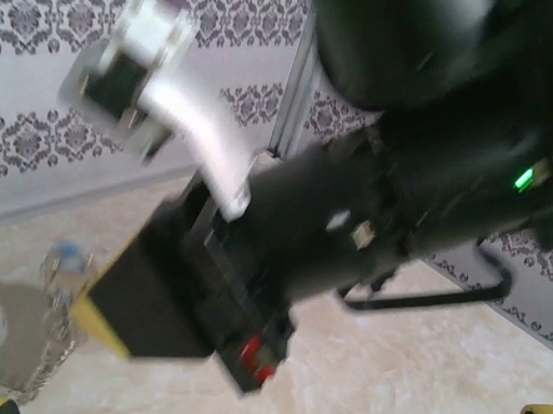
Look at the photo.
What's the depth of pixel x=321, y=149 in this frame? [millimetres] ~185 millimetres
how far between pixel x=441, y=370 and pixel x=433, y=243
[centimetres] ~40.8 centimetres
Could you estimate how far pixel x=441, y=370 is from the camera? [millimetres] ~524 millimetres
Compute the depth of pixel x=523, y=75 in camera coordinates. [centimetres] ~15.3 centimetres
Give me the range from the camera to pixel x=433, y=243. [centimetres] ~17.2 centimetres
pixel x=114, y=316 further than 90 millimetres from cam yes
